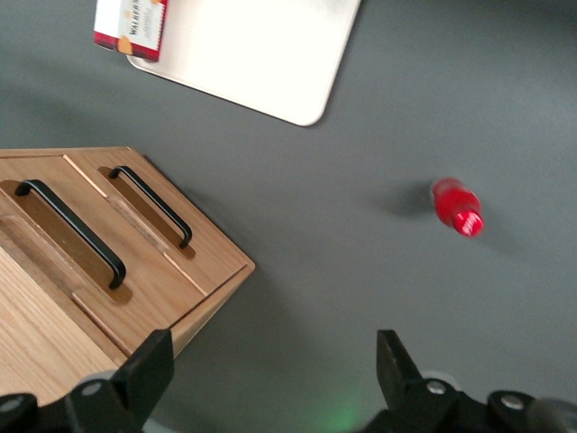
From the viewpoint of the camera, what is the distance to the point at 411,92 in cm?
52.1

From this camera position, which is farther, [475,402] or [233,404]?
[233,404]

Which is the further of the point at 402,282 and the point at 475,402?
the point at 402,282

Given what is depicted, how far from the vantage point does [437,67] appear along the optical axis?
0.503m

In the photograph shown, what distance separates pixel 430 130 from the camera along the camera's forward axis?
52.6 centimetres

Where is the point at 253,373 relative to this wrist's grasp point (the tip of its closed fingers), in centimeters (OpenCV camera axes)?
(-7.3, 27.6, 57.3)

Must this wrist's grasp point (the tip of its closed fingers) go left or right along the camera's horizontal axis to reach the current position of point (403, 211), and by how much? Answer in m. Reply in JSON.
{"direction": "right", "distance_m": 0.190}

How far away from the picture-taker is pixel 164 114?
2.103ft

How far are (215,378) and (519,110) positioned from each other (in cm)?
75.9

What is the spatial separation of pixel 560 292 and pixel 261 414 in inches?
24.15

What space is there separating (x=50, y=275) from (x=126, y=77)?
0.427 m

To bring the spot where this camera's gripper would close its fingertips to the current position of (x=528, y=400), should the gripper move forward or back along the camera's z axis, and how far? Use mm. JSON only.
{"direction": "back", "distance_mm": 68}

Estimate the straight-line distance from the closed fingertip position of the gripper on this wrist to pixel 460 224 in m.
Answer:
0.293

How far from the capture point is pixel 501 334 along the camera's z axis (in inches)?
22.42

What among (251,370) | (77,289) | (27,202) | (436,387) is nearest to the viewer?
(436,387)

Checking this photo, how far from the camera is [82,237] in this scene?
396mm

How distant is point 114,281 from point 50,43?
22.16 inches

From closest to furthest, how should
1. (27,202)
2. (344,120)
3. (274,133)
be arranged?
(27,202) → (344,120) → (274,133)

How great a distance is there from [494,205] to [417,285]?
0.176m

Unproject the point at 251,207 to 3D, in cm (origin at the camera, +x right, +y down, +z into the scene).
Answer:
(-7.7, -1.8, 63.8)

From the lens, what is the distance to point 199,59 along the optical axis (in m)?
0.595

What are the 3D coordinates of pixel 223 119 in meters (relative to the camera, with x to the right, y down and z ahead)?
(-0.123, -0.172, 0.612)

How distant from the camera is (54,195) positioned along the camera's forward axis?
1.336ft

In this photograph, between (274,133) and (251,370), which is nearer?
(274,133)

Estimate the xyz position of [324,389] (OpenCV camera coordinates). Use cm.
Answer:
(6.2, 34.5, 69.1)

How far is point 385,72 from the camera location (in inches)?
20.62

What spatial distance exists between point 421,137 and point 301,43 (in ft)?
0.781
